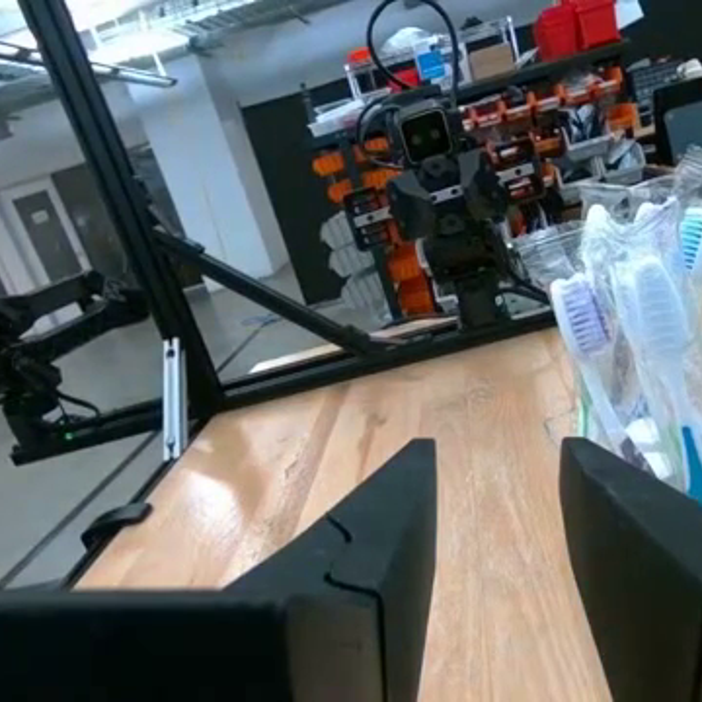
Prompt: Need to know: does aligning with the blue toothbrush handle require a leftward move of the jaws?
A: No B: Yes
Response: A

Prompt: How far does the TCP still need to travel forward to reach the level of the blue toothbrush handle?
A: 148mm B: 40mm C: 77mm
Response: C

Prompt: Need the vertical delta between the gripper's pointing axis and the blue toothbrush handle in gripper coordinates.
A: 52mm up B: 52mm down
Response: B

